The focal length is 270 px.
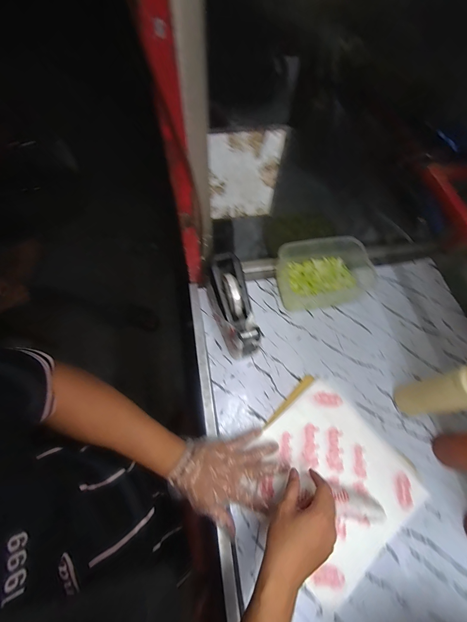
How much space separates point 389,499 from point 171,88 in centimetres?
67.6

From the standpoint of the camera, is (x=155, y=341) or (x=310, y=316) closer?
(x=310, y=316)

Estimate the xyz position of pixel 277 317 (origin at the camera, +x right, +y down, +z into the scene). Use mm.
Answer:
(99, 14, 603)

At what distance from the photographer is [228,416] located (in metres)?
0.51

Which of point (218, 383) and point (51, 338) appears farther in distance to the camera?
point (51, 338)

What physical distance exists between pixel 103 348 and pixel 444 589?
5.102 ft

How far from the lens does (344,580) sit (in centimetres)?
40.8

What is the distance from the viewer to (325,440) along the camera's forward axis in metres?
0.50

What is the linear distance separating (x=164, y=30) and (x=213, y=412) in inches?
20.78

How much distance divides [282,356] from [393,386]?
0.23 metres

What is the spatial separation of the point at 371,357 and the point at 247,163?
462 millimetres

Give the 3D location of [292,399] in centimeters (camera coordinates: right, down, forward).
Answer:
(11.7, 17.5, 53.0)

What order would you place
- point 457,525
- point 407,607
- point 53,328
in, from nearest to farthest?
1. point 407,607
2. point 457,525
3. point 53,328

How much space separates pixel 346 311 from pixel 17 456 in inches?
24.24

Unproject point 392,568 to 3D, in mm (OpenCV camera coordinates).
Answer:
(251, 407, 422)

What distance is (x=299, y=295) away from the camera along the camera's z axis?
2.028ft

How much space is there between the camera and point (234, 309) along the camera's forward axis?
0.52 metres

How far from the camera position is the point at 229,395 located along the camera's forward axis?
1.731 feet

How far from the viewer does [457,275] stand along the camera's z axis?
0.66 metres

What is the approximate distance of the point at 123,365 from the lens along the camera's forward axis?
5.015 feet

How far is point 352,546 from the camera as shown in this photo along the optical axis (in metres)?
0.43

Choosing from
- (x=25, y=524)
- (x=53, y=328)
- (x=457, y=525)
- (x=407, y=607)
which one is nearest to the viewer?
(x=25, y=524)
